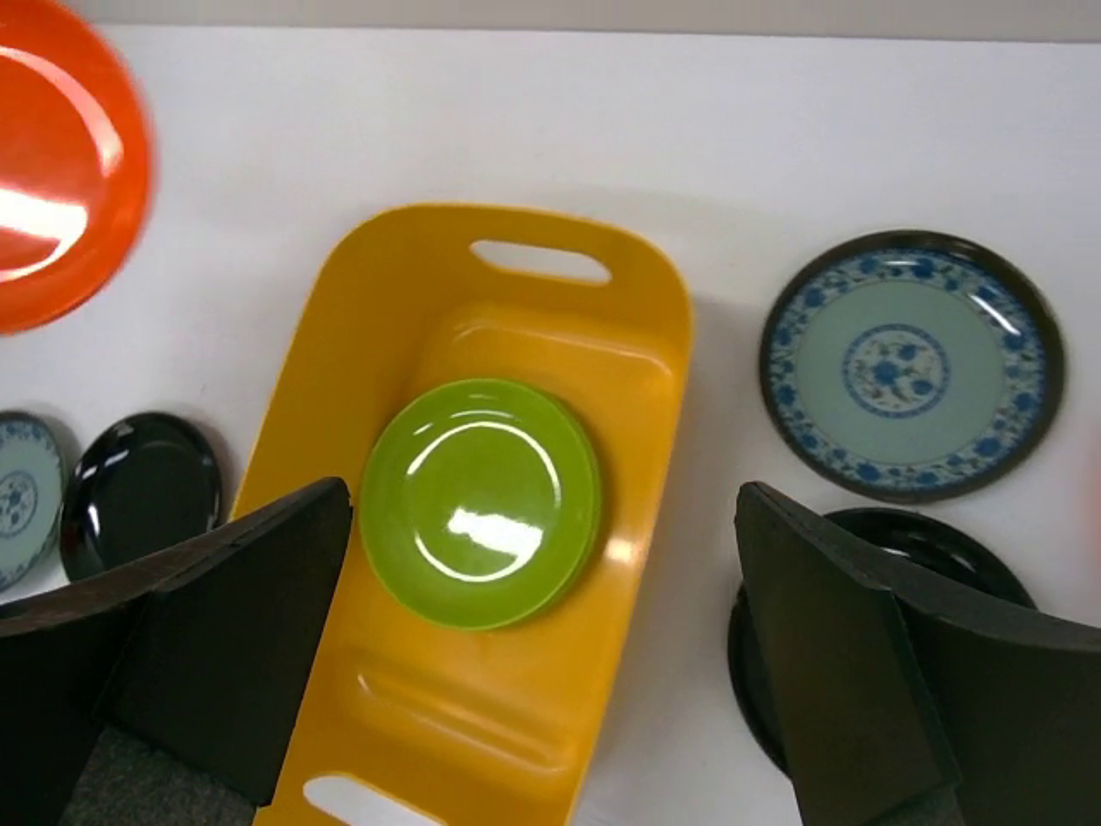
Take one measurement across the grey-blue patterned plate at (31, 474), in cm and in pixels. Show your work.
True size ≈ 12.0 cm
Edge pixels: (31, 417), (31, 565)
Size in pixels = 565 - 417 = 148 px
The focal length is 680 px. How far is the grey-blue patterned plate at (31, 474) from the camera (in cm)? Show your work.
Distance = focal length × true size / size in pixels = 680 × 12.0 / 148 = 55.1 cm
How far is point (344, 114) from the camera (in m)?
0.535
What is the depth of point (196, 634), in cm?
8.9
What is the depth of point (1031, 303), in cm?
35.0
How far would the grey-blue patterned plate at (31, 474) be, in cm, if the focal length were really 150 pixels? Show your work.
Distance = focal length × true size / size in pixels = 150 × 12.0 / 148 = 12.2 cm
